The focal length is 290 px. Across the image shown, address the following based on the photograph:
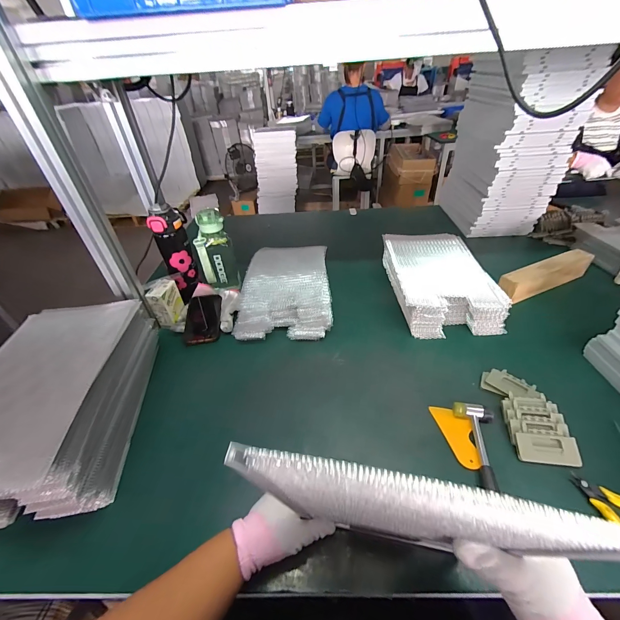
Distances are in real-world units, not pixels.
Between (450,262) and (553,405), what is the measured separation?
15.55 inches

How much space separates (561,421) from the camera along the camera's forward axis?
1.569 feet

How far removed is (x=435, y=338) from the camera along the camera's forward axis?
0.664 meters

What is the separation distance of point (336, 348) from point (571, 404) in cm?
43.0

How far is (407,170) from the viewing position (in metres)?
2.174

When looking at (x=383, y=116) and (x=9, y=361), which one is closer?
(x=9, y=361)

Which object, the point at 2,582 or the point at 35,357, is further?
the point at 35,357

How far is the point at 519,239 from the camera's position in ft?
3.265

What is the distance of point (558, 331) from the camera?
0.666 metres

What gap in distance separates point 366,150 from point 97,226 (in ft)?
7.146

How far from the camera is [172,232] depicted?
2.322 feet

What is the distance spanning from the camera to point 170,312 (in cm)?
70.5

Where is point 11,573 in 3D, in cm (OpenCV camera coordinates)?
(-39.8, 35.1, 39.1)

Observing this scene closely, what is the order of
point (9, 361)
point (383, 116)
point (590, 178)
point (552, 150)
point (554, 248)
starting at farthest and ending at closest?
point (383, 116)
point (590, 178)
point (554, 248)
point (552, 150)
point (9, 361)

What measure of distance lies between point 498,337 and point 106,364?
0.773 meters

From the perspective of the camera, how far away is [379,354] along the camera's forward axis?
2.066 feet

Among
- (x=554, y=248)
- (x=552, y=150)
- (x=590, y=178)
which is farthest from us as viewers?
(x=590, y=178)

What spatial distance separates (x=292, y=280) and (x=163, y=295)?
302 millimetres

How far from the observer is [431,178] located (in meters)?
2.217

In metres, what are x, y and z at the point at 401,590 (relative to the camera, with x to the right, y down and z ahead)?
(0.112, 0.343, 0.359)

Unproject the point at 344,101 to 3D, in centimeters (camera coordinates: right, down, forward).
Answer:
(24.6, -147.1, 206.9)

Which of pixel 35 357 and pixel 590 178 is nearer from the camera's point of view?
pixel 35 357

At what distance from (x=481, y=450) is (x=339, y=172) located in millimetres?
2321
